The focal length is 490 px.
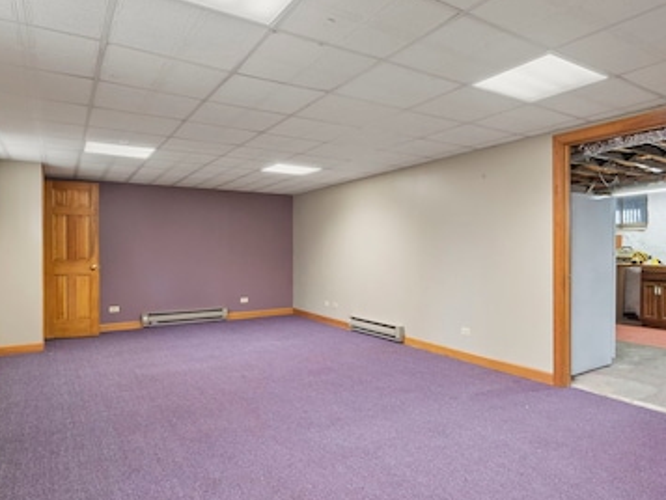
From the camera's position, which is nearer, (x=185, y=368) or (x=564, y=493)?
(x=564, y=493)

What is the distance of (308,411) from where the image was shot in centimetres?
403

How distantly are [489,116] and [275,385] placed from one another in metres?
3.16

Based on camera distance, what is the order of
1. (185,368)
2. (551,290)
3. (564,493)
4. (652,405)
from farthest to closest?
(185,368) → (551,290) → (652,405) → (564,493)

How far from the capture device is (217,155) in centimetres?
599

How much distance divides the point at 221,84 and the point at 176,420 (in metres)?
2.50

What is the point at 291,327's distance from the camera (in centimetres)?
831

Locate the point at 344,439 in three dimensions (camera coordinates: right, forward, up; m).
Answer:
(0.10, 3.40, -1.30)

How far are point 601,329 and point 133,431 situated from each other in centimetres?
456

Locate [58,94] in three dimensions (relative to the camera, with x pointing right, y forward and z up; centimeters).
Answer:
(-190, 380, 110)

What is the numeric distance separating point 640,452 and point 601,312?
240 centimetres

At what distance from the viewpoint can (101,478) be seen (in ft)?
9.81

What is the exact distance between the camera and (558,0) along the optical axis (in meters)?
2.11

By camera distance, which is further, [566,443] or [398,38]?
[566,443]

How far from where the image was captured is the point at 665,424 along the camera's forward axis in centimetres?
335

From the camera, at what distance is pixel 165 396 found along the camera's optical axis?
15.2 ft

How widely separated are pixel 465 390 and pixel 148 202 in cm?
645

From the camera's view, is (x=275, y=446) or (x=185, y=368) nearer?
(x=275, y=446)

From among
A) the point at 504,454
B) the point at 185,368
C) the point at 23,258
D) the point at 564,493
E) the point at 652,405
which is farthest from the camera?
the point at 23,258

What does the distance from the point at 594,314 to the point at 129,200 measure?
728cm

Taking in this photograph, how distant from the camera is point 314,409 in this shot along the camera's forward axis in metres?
4.07

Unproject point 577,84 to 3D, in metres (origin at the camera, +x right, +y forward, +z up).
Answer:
(1.67, 3.16, 1.12)

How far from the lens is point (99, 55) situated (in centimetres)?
302
